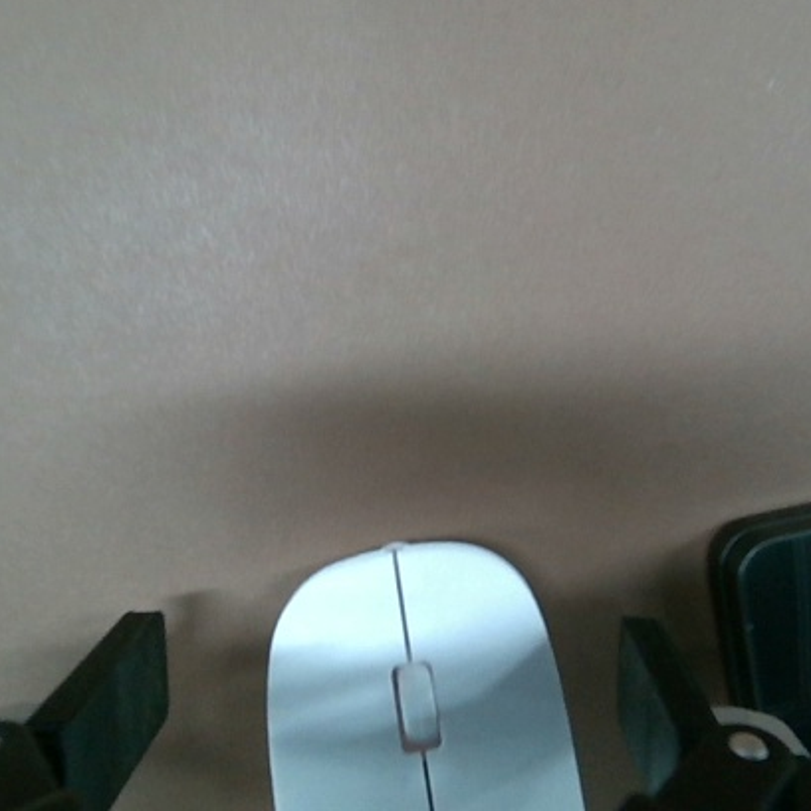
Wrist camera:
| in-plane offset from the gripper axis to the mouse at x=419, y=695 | Right 6 mm, then down 7 mm |
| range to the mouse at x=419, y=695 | 153 mm |
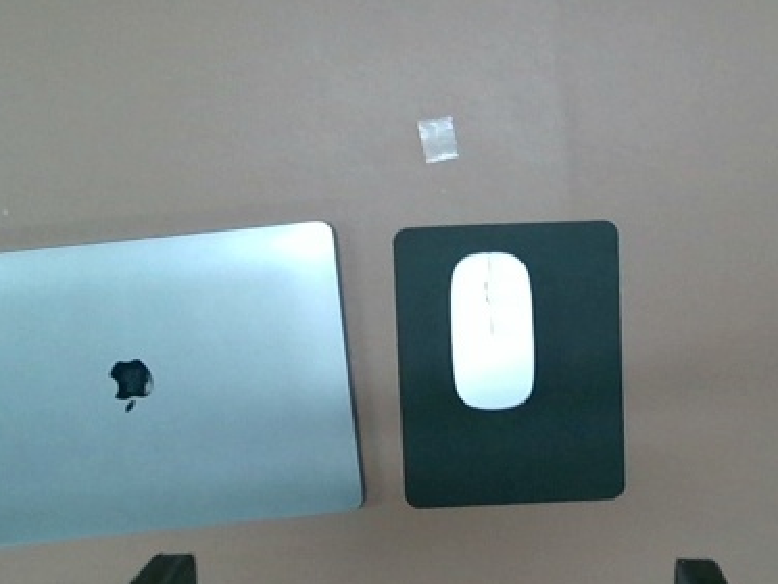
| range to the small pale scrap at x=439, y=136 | 583 mm |
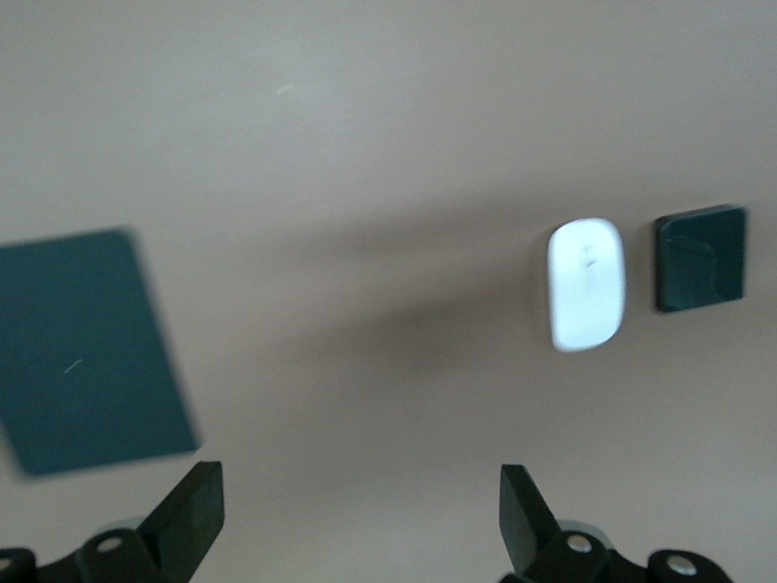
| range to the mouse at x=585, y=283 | 400 mm |
